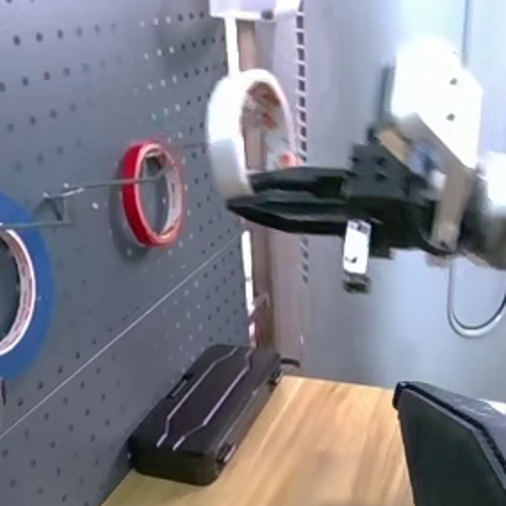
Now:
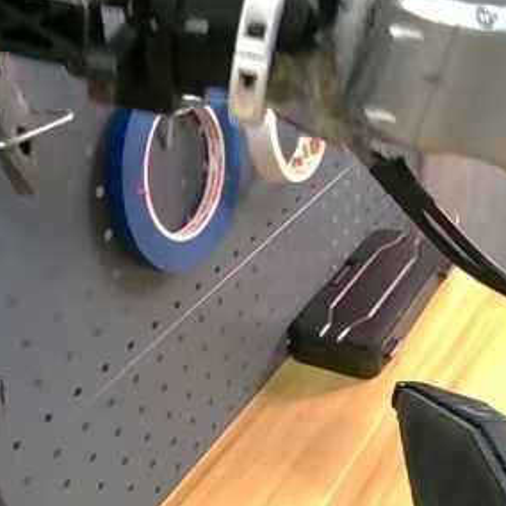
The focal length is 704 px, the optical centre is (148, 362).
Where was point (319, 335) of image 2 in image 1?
[156, 446]
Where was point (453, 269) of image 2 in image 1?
[283, 377]
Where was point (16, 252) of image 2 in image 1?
out of view
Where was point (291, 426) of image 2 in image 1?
out of view
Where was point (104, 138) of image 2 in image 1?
out of view
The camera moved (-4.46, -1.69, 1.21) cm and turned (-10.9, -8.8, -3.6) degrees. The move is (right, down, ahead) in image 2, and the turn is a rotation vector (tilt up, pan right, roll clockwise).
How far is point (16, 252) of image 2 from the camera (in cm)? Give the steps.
Same point in image 1: out of view, so can't triangulate
Estimated depth ≈ 32.8 cm
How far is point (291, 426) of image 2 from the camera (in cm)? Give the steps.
Same point in image 1: out of view, so can't triangulate
Estimated depth ≈ 53.9 cm
